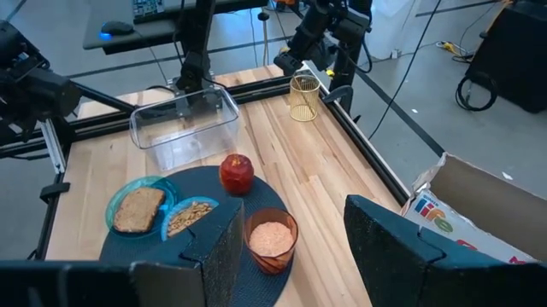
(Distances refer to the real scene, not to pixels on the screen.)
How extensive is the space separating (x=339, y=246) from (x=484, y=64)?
2314mm

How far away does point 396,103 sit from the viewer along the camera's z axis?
2173 mm

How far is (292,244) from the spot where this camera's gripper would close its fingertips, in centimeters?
36.2

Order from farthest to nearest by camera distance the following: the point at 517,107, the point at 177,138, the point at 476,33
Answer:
the point at 476,33
the point at 517,107
the point at 177,138

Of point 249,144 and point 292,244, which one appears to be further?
point 249,144

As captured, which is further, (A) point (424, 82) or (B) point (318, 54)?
(A) point (424, 82)

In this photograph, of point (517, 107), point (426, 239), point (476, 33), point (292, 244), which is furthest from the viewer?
point (476, 33)

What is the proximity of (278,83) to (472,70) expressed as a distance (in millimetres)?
2068

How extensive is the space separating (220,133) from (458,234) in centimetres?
53.8

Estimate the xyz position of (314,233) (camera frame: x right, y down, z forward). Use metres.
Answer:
(0.088, 0.160, 0.565)

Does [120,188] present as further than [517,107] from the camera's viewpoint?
No

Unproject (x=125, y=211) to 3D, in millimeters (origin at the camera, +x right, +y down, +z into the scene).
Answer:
(-316, 122, 598)

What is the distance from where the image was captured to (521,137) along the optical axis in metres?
1.865

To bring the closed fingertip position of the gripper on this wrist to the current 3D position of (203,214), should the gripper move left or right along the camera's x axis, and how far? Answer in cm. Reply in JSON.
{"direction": "left", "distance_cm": 14.0}

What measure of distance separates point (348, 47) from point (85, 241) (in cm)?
73.4

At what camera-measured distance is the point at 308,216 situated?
1.938ft

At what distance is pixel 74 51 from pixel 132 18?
7.502ft

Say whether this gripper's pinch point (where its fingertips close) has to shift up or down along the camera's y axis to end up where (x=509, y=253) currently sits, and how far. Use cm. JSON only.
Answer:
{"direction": "down", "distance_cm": 5.7}

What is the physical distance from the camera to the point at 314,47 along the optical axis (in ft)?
2.143

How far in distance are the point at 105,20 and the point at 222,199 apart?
1024mm

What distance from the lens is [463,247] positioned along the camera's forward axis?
6.5 cm

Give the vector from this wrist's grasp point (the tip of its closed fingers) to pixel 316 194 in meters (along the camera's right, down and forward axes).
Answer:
(0.093, 0.072, 0.518)

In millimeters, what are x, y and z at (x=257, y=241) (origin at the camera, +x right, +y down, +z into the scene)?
(-22, 146, 466)

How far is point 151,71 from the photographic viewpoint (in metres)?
2.532

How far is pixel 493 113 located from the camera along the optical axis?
2.039 meters

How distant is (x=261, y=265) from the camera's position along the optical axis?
0.483 metres

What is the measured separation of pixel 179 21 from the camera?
656mm
